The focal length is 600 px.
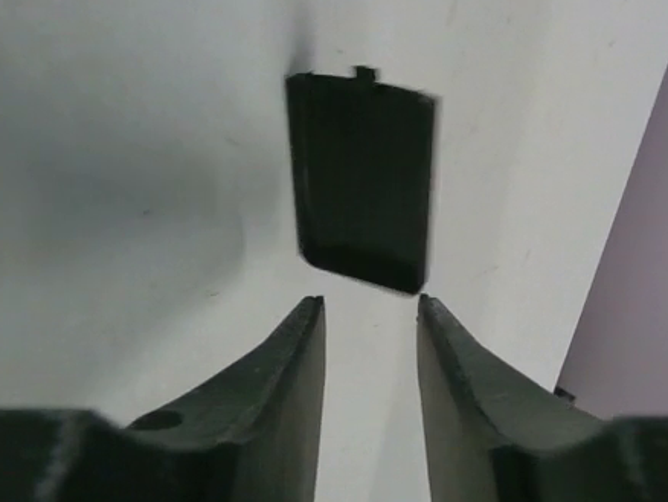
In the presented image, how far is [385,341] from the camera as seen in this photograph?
237mm

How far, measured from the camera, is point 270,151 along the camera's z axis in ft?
0.498

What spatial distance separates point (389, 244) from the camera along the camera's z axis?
6.56 inches

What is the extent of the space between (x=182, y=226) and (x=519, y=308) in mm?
258

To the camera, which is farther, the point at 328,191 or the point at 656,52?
the point at 656,52

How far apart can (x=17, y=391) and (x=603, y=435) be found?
0.401 ft

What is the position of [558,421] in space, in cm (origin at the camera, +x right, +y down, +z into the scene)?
(2.8, 2.2, 7.3)

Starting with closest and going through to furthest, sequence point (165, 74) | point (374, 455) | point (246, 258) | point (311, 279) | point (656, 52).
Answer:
point (165, 74)
point (246, 258)
point (311, 279)
point (374, 455)
point (656, 52)

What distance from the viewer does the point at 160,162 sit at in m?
0.129

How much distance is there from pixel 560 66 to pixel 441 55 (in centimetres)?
10.1

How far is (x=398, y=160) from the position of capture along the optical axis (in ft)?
0.492

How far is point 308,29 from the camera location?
0.476ft

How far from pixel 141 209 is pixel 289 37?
0.174 feet

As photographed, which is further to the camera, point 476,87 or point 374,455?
point 374,455

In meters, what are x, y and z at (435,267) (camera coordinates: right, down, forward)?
(0.042, 0.007, 0.245)

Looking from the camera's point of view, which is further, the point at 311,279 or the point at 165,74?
the point at 311,279

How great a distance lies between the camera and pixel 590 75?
0.293 meters

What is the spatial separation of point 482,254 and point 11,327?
0.205 metres

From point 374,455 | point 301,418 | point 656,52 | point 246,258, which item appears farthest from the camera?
point 656,52

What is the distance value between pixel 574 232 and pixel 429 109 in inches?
10.65

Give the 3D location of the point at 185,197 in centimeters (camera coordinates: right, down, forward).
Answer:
(-3.4, -1.2, 13.8)

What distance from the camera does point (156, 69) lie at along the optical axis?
12.0cm

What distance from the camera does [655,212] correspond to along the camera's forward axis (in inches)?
19.09
